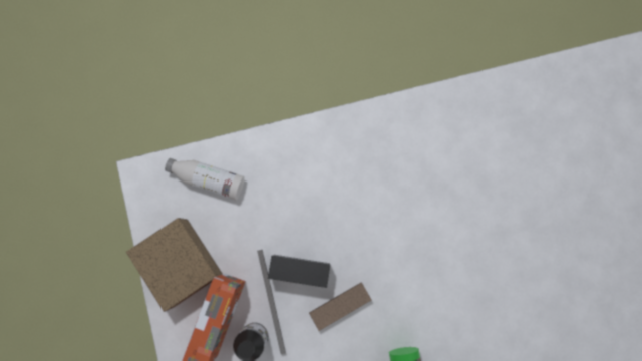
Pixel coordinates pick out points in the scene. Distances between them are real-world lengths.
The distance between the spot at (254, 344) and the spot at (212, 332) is 8.1 centimeters.
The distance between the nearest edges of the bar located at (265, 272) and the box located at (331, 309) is 6.5 centimeters.
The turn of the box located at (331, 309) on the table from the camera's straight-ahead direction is 59 deg.
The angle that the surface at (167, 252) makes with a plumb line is 90 deg.
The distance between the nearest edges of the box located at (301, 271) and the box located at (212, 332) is 5.3 centimeters.
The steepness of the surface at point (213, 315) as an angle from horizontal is 0 deg.
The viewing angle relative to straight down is 7 deg.
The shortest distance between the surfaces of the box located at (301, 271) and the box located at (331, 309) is 3.0 centimeters.
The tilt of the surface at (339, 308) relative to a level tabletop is 0 deg.
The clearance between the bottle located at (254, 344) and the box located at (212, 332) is 2.8 centimeters.
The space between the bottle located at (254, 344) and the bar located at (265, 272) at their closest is 1.6 centimeters.
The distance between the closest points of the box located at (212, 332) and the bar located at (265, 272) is 3.8 centimeters.
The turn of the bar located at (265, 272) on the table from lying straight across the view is 76 deg.
